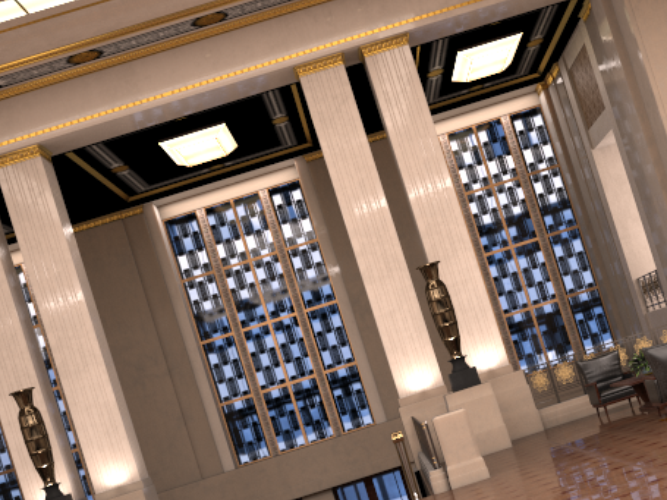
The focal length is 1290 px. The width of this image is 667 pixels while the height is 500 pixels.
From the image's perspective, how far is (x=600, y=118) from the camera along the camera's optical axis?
23.1 metres

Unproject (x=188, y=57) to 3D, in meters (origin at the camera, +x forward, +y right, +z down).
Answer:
(19.84, -2.15, -2.85)

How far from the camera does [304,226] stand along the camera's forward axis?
27098 millimetres

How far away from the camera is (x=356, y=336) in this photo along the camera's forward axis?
86.0 feet

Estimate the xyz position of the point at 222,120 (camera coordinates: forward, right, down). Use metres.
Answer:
(22.52, -1.88, -2.18)

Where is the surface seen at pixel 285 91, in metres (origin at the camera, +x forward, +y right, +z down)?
(21.82, -0.78, -2.60)

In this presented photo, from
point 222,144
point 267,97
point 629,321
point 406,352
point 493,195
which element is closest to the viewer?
point 406,352

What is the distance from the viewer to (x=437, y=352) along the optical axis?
26035mm

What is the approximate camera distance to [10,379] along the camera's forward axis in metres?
19.6

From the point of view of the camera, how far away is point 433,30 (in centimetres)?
2018

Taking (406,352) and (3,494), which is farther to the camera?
(3,494)

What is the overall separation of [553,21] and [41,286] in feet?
32.0

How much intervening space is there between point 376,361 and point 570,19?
26.0 feet

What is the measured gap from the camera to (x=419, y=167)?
1970 centimetres

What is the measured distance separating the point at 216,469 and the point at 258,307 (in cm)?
348

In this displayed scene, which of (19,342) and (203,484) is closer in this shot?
(19,342)

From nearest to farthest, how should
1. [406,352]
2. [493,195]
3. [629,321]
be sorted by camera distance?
[406,352]
[629,321]
[493,195]

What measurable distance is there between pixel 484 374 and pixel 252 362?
852 cm

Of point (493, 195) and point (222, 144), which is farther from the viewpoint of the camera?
point (493, 195)

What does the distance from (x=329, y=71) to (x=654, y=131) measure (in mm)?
5015

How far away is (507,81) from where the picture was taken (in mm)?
26236

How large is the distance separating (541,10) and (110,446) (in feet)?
32.5

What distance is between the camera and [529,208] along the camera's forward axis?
26.9 m
